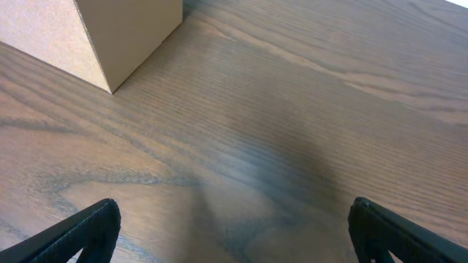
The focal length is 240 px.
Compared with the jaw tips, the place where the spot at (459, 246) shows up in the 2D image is lower.
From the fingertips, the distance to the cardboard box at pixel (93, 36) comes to 16 centimetres.
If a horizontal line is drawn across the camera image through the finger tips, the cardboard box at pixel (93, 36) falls above it.
